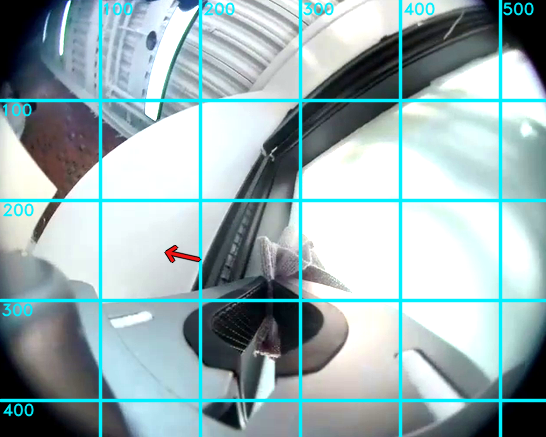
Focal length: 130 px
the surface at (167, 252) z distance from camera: 179 mm.
